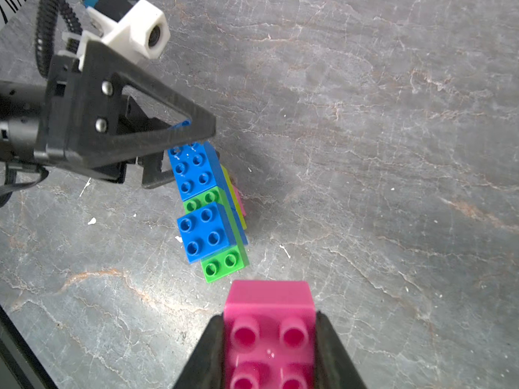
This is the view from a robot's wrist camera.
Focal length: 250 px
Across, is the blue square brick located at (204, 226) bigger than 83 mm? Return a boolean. False
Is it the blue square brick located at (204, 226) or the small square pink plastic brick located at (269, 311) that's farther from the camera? The blue square brick is further away.
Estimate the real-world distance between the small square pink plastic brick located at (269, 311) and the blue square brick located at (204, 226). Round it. 11 cm or so.
